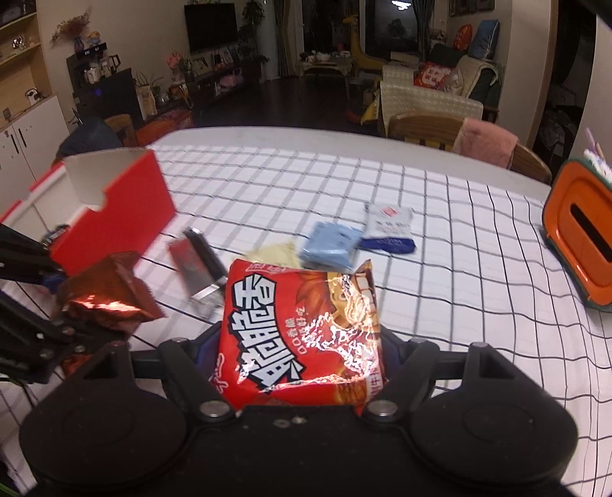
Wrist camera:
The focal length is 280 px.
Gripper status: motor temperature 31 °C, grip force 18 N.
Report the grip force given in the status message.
The grip force is 18 N.
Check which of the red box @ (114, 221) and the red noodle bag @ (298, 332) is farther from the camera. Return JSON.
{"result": "red box"}
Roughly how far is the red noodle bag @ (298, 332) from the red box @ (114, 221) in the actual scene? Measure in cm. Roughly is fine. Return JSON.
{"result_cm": 27}
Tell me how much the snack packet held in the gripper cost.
I can't tell from the photo how much the snack packet cost.
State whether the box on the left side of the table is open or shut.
Open
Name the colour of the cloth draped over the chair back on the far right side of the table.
The cloth on the chair back is pink.
